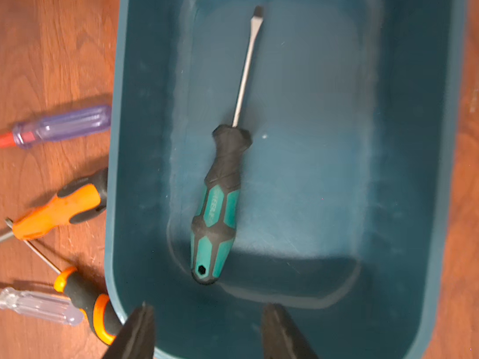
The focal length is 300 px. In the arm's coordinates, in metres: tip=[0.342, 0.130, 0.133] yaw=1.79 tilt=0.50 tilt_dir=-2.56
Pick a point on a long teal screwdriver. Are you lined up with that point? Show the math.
Long teal screwdriver: pixel (214, 221)
Where the gripper would land: (247, 234)
Offset right in the picture ≈ -0.019 m
Offset up in the picture ≈ 0.012 m
Picture right, in the arm's axes = (cos(yaw), sin(yaw)) = (cos(1.79), sin(1.79)) = (-0.217, 0.976)
Picture up, in the arm's axes = (-sin(yaw), cos(yaw)) = (-0.976, -0.217)
Move = offset right × picture right + offset up × picture up = -0.019 × (-0.217, 0.976) + 0.012 × (-0.976, -0.217) = (-0.008, -0.021) m
Target = tip + move = (0.342, 0.130) + (-0.008, -0.021) = (0.334, 0.109) m
Length of the move = √((-0.008)² + (-0.021)²) = 0.022 m
Lined up (within 0.02 m)? 0.022 ≥ 0.02, so no
